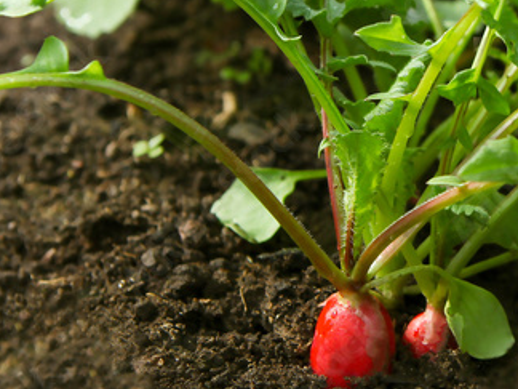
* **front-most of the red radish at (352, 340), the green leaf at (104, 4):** the red radish
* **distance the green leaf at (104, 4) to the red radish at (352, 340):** 18.8 centimetres
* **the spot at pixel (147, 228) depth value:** 39.3 centimetres
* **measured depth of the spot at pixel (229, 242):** 38.6 centimetres
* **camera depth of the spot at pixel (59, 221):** 40.2 centimetres
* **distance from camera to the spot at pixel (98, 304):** 36.8 centimetres
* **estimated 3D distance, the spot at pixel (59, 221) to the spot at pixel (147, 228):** 3.3 centimetres
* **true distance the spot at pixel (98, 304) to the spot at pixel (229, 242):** 4.9 centimetres
